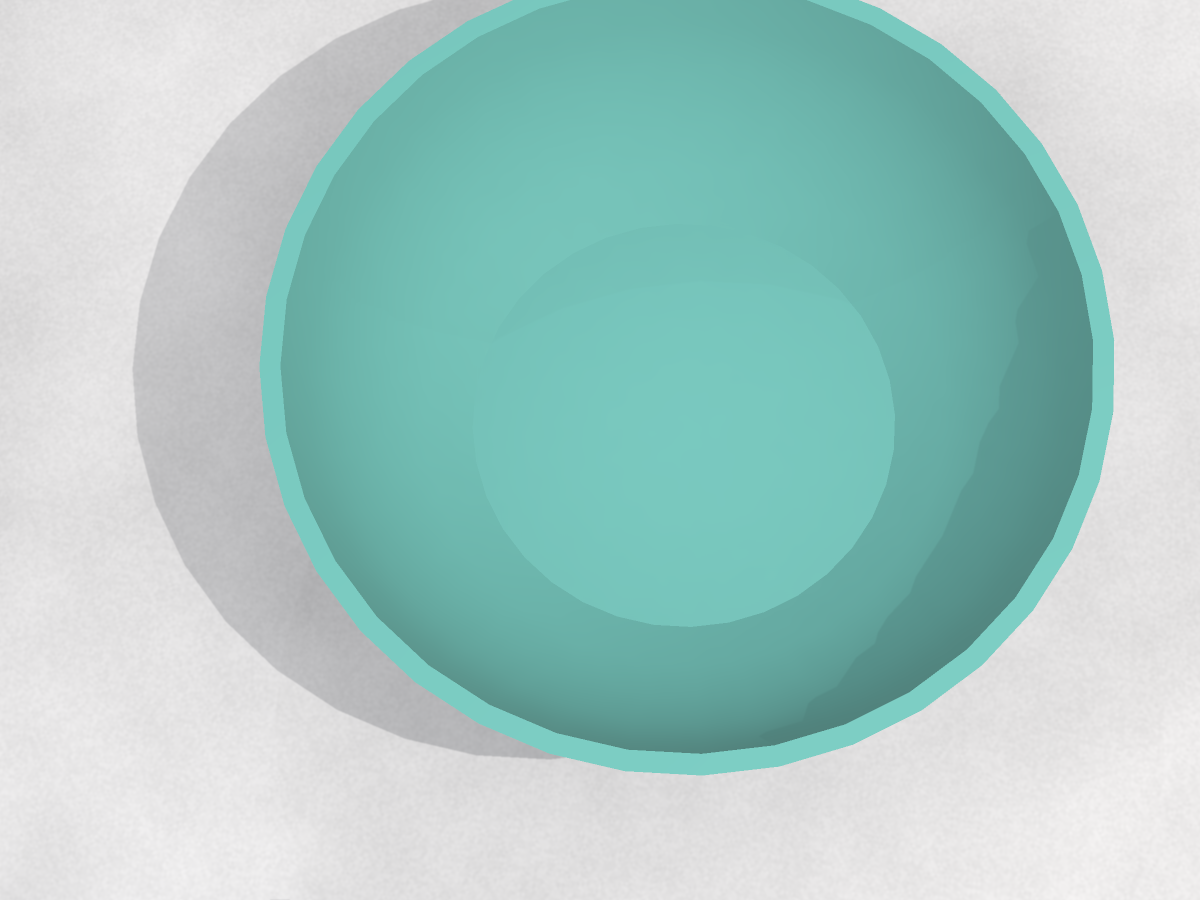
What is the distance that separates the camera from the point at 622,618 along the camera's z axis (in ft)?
1.481

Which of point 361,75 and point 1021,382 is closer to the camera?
point 1021,382

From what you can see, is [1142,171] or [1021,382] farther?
[1142,171]

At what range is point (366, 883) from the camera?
1.458 ft

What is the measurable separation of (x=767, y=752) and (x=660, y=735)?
0.059 feet

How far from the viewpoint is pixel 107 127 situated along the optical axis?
0.480 meters

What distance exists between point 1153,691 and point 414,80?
0.142 m

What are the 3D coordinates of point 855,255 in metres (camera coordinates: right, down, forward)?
(0.039, -0.030, 0.464)

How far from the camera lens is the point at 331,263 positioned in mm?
443

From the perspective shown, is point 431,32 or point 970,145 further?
point 431,32

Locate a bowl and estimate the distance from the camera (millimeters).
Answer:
(687, 375), 462 millimeters

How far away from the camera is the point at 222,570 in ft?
1.505

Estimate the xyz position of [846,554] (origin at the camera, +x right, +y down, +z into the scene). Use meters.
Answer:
(0.037, 0.016, 0.454)

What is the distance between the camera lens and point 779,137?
462mm

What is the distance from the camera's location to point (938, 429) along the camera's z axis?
17.90 inches

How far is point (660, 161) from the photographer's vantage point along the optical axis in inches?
18.35

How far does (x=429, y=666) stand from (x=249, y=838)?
0.162ft

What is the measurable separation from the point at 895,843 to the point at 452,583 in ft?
0.248
